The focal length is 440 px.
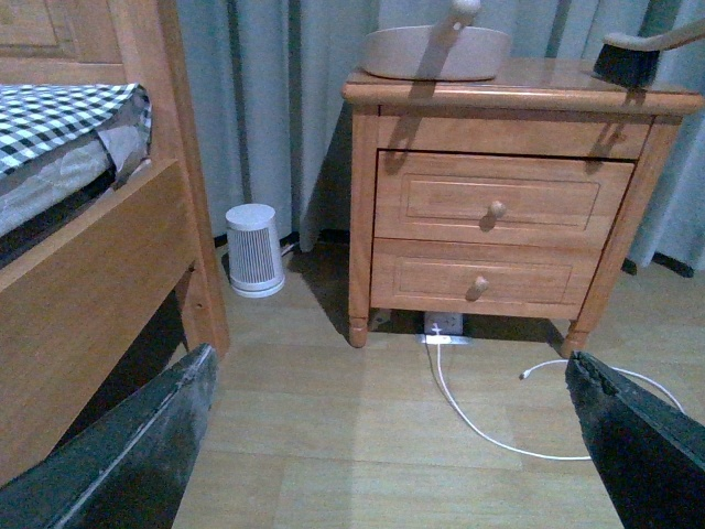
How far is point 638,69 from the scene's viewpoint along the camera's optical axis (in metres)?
0.625

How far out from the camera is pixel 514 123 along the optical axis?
0.635 meters

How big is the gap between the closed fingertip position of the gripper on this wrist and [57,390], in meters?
0.410

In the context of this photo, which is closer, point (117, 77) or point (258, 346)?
point (117, 77)

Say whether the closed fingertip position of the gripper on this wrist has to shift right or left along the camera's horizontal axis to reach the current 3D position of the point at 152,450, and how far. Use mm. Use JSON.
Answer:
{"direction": "left", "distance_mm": 44}

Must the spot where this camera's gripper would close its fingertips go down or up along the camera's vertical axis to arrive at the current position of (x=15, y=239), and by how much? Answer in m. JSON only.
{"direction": "up", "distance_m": 0.049}

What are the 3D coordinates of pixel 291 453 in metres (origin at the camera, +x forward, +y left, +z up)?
(0.696, 0.097, -0.290)

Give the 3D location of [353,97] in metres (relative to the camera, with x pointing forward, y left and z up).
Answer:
(0.621, -0.001, 0.245)

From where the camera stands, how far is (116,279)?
0.471 meters

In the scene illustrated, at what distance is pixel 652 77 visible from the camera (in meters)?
0.632

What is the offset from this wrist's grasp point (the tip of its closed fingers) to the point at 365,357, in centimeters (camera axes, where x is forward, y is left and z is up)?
(78.1, -1.7, -15.3)

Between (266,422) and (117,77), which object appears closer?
(117,77)

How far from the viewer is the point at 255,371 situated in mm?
848

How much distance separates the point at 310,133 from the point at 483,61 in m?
0.480

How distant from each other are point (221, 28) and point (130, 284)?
2.252ft

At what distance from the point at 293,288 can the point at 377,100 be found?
0.580 m

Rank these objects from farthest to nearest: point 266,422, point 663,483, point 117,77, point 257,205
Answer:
point 257,205
point 266,422
point 117,77
point 663,483

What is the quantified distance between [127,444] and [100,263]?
43.5cm

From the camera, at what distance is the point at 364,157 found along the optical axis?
2.213 feet

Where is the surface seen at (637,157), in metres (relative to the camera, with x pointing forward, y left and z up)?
(0.645, -0.422, 0.168)

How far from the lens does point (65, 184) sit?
0.429m

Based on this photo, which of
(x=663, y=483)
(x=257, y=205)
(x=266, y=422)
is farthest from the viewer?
(x=257, y=205)

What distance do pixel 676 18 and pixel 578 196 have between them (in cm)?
43.7

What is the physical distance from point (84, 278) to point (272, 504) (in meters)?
0.412

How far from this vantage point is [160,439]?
78mm

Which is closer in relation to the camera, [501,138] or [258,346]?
[501,138]

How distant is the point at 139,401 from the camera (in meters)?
0.078
